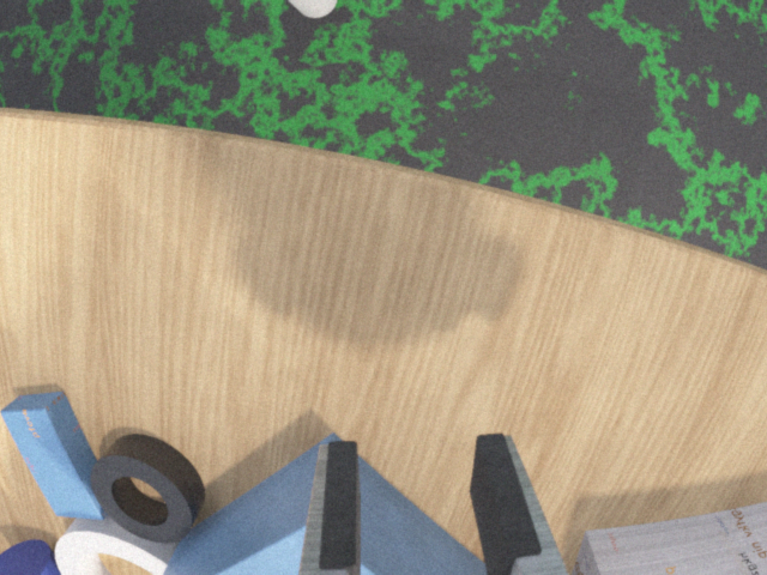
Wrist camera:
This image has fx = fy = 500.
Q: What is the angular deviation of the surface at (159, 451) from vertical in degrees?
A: 0
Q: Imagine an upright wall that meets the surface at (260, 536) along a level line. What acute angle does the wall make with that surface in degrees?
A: 0
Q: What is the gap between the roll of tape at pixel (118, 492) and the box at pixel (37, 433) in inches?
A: 0.2
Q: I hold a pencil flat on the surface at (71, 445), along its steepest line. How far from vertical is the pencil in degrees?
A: 0
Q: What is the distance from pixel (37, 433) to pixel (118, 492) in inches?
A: 2.0
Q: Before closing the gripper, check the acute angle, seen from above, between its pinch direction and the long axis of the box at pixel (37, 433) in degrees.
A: 80
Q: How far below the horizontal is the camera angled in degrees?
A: 72
